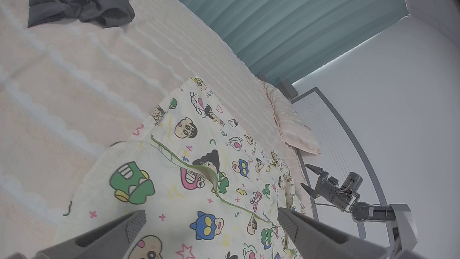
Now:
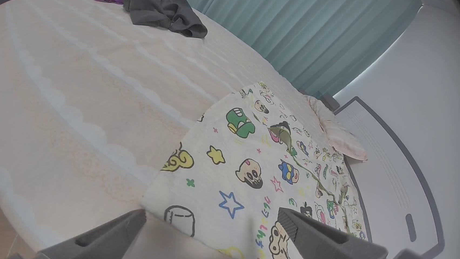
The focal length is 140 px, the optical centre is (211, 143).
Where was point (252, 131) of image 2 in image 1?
[151, 193]
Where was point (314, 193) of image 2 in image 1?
[245, 231]
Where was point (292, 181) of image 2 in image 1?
[212, 235]
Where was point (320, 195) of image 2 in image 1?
[255, 229]
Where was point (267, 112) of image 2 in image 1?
[194, 134]
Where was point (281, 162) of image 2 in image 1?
[198, 216]
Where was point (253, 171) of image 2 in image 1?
[149, 252]
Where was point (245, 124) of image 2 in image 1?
[139, 187]
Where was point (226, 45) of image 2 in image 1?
[167, 27]
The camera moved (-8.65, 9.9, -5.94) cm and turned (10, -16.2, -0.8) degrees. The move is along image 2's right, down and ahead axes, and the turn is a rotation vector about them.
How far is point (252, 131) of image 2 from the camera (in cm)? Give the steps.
Match in image 1: (151, 193)
Lens distortion: small
Corrected for the turn = (151, 193) rotated by (-10, 16.2, 0.8) degrees = (190, 217)
Disparity in y = 217 - 131 = 86 px
Pixels from centre = 217 - 143 = 74 px
Depth = (focal length * move down - pixels from centre * move ahead) / disparity = (140 * 9.9 - 74 * (-5.94)) / 86 = (1386 - (-439.56)) / 86 = 1825.56 / 86 = 21.2 cm
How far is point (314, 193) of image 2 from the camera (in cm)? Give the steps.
Match in image 1: (245, 231)
Lens distortion: too large to triangulate
Depth: about 23.1 cm
